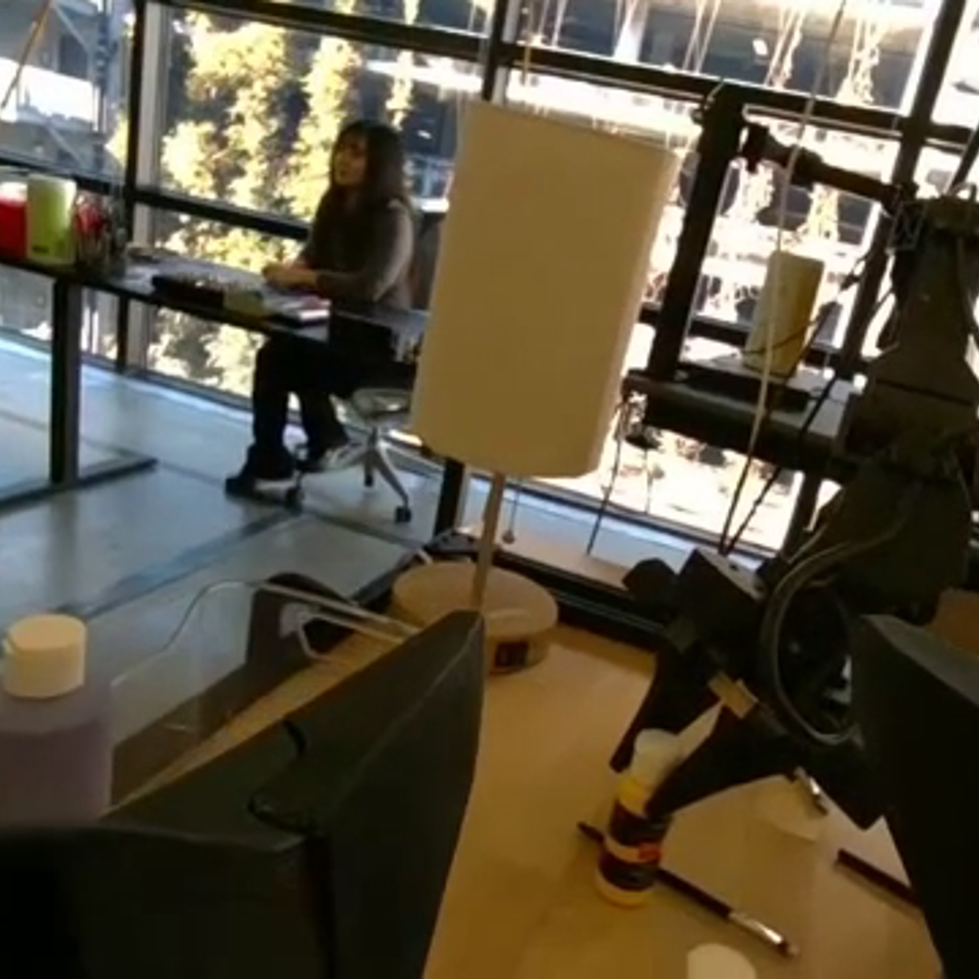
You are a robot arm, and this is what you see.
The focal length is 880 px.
What's the left/right, up/down, in/out move that gets the jaws onto the lilac bottle at (36, 708) in centimeters? Answer in a sentence.

The fingertips need to go 21.4 centimetres to the left, 12.8 centimetres down and 18.0 centimetres forward.

Tell me whether the yellow bottle at (634, 833) is above or below the gripper axis in the wrist view, and how far. [centimeters] Answer in a sentence.

It's 28.0 centimetres down.

Sideways move to line up with the cap at (47, 637), please. [centimeters] Tell me briefly.

Probably 21.2 centimetres to the left.

Forward gap along the approach axis between gripper tips and the cap at (47, 637) in centimeters? Tell me briefly.

About 19.2 centimetres along the axis.

Along the approach direction, how far is the yellow bottle at (634, 833) past the fingertips in centimeters? Tell me briefly.

Looks like 29.2 centimetres.

